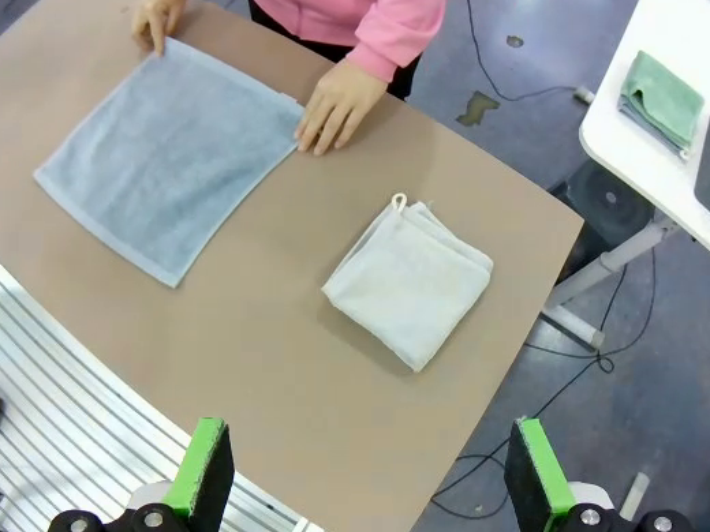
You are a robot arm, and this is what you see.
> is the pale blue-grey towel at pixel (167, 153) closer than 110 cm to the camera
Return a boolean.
true
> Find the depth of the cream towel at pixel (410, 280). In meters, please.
0.65 m
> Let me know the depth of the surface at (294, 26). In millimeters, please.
875 mm
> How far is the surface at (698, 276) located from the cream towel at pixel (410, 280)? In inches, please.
67 in
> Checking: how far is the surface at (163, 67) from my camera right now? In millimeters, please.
779 mm
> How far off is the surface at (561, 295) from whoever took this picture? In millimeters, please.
1435 mm
